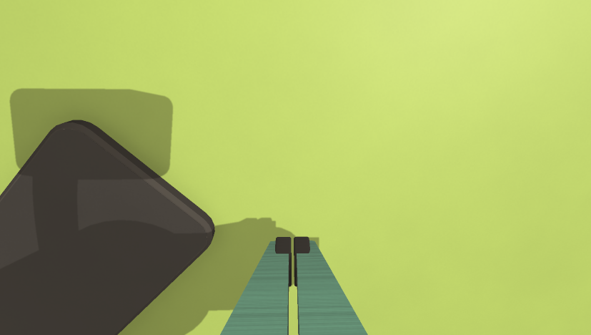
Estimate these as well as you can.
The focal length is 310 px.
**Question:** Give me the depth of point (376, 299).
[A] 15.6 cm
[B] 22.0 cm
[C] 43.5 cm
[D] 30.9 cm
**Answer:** A

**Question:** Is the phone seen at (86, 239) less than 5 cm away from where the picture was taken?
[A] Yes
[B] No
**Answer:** B

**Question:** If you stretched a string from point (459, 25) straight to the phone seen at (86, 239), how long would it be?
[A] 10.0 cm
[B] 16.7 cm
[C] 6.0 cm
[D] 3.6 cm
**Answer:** B

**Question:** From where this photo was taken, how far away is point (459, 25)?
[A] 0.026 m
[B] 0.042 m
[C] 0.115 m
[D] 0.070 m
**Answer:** C

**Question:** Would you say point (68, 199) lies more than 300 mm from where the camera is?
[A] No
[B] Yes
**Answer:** A

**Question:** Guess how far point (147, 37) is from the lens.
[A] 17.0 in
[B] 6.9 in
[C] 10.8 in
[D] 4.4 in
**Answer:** D

